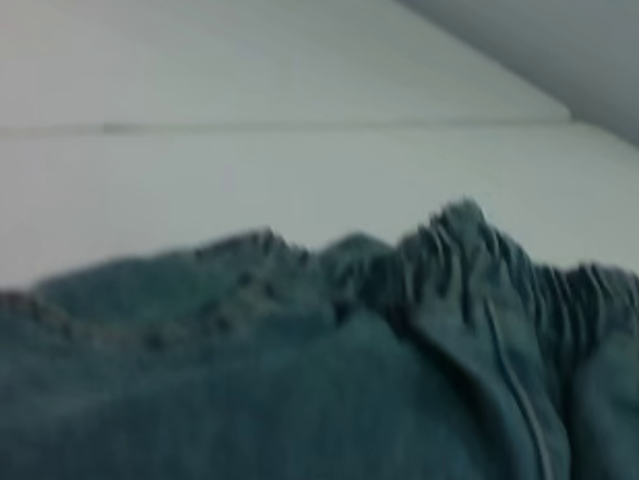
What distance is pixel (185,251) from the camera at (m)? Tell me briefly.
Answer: Around 0.470 metres.
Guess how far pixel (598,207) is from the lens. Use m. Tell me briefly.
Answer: Around 0.758 metres.
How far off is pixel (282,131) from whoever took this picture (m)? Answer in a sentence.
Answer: It's about 0.660 metres away.
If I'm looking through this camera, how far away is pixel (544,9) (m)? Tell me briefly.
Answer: About 1.010 metres.
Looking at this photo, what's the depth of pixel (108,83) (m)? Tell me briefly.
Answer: Roughly 0.622 metres from the viewpoint.
